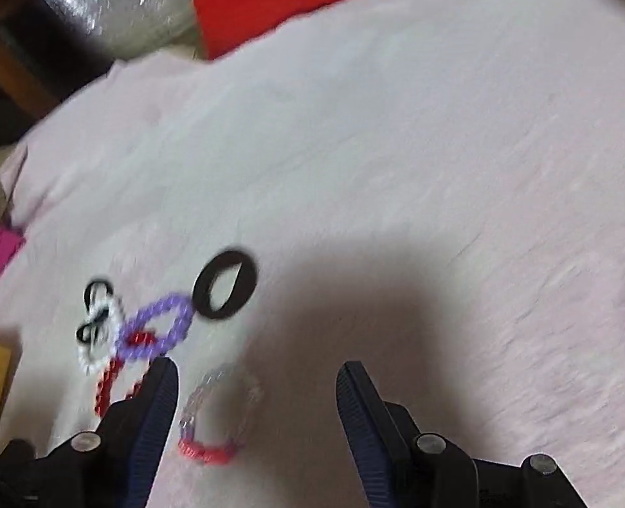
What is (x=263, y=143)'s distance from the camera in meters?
0.324

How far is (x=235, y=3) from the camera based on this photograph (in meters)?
0.616

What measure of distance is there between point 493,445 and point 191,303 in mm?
194

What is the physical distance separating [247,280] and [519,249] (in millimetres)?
154

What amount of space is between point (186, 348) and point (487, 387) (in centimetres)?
16.9

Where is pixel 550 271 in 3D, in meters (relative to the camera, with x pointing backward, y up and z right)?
(-0.162, -0.008, 0.113)

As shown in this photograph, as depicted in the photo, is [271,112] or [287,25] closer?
[271,112]

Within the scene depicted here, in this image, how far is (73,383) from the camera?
256 mm

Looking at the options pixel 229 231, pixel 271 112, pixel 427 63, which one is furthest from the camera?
pixel 271 112

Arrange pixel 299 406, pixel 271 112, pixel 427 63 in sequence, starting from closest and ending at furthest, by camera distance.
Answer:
pixel 299 406 < pixel 427 63 < pixel 271 112

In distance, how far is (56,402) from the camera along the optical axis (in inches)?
9.97

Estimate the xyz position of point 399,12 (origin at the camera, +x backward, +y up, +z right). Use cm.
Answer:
(-39.2, 27.8, 11.2)

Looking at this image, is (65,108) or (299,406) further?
(65,108)

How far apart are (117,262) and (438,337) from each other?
0.275 metres

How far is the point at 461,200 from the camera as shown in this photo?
207mm

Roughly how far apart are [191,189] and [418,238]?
21.1 cm

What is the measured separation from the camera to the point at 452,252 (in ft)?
0.628

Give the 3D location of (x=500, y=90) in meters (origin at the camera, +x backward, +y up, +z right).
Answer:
(-0.244, 0.115, 0.139)

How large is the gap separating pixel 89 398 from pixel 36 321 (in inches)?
6.71

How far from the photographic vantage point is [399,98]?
28.4cm

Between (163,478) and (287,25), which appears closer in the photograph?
(163,478)

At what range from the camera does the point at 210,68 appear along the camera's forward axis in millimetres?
534

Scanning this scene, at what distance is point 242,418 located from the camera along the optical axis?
18.3 cm
